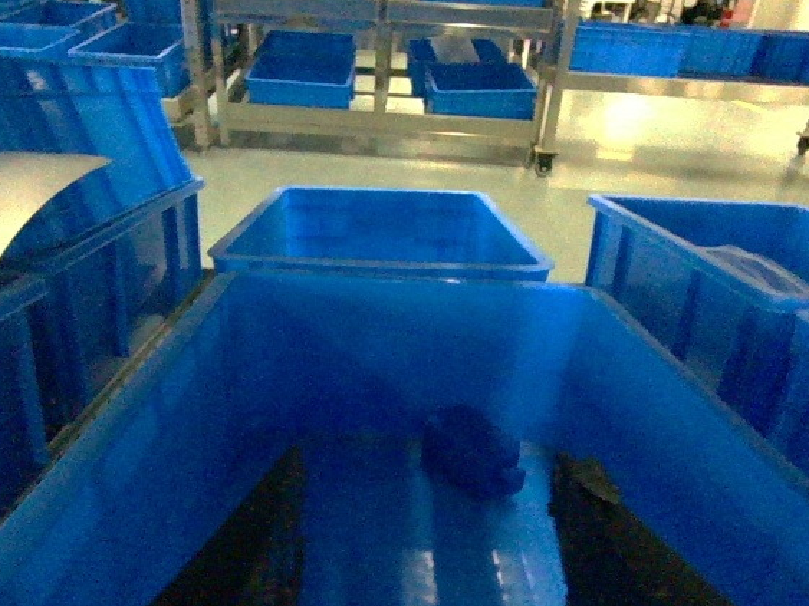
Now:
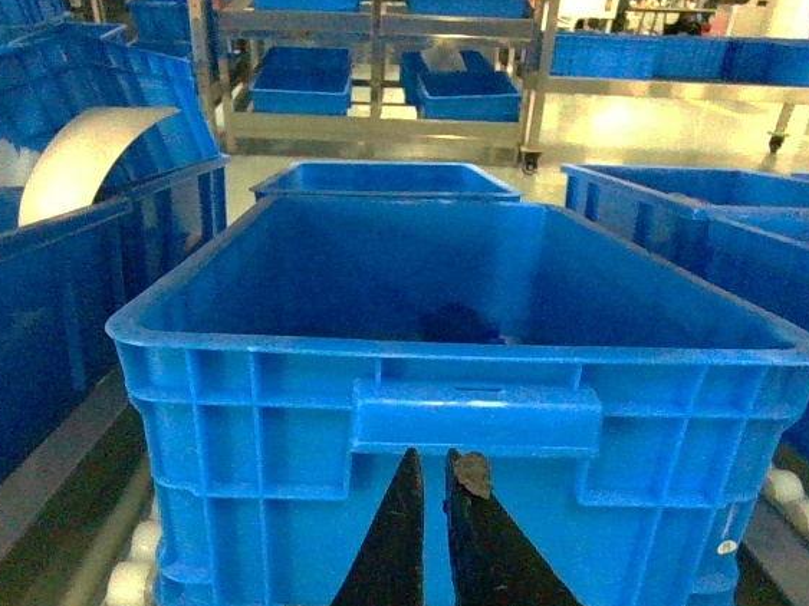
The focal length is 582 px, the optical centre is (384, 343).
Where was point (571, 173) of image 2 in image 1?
[600, 208]
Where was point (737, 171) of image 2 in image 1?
[788, 204]
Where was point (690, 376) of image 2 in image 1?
out of view
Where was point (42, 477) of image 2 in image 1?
out of view
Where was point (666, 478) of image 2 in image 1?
out of view
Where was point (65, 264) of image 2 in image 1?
out of view
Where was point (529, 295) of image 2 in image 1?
[555, 399]
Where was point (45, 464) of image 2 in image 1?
out of view
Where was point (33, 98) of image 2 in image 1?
out of view
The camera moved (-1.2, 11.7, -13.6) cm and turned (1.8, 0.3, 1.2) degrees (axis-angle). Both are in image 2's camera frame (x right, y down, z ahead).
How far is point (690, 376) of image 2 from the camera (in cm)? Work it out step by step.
In image 1: out of view, so can't triangulate
Estimated depth ≈ 24.2 cm
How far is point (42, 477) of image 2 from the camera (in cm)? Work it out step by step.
In image 1: out of view, so can't triangulate
Estimated depth ≈ 38.7 cm
